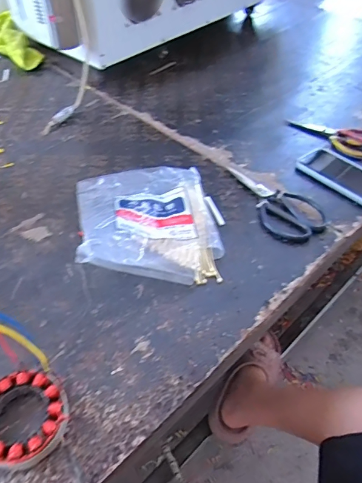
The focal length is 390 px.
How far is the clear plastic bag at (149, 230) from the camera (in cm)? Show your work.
Edge pixels: (76, 250), (224, 250)
Actual span ≈ 22.1 cm
Apparent span = 224 - 76 = 148 px
Depth = focal length · actual span / apparent span = 390 · 22.1 / 148 = 58.2 cm
